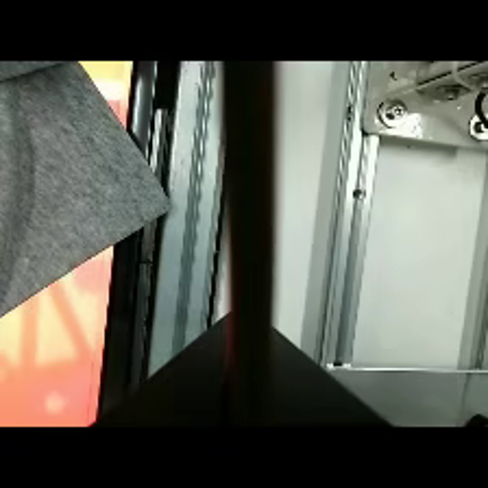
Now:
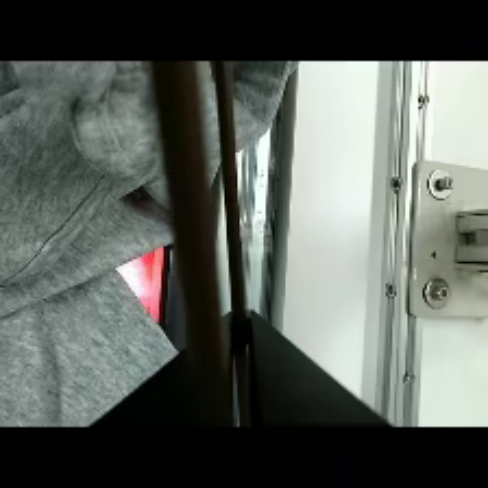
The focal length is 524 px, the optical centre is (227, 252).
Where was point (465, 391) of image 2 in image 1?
[427, 221]
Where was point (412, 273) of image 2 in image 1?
[368, 92]
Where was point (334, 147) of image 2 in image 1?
out of view
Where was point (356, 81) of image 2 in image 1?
out of view
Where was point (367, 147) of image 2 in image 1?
out of view
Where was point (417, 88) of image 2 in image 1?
out of view
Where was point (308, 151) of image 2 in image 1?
out of view
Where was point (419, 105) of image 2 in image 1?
out of view
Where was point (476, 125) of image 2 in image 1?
out of view
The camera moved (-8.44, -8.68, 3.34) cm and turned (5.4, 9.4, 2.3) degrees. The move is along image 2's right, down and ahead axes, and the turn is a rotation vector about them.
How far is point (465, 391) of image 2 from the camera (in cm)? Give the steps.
In image 1: (427, 221)
Lens distortion: small
With the camera's turn undone = (427, 221) rotated by (-5.4, -9.4, -2.3) degrees = (333, 265)
Shift in x = 333 - 465 = -132 px
Pixels from centre = 333 - 227 = 106 px
Depth = (focal length * move right - pixels from centre * move ahead) / shift = (524 * (-8.44) - 106 * 3.34) / (-132) = (-4422.56 - 354.04) / (-132) = -4776.6 / (-132) = 36.2 cm
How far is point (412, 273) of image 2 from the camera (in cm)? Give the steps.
In image 1: (368, 92)
Lens distortion: small
With the camera's turn undone = (368, 92) rotated by (-5.4, -9.4, -2.3) degrees = (272, 145)
Shift in x = 272 - 412 = -140 px
Pixels from centre = 272 - 227 = 45 px
Depth = (focal length * move right - pixels from centre * move ahead) / shift = (524 * (-8.44) - 45 * 3.34) / (-140) = (-4422.56 - 150.3) / (-140) = -4572.86 / (-140) = 32.7 cm
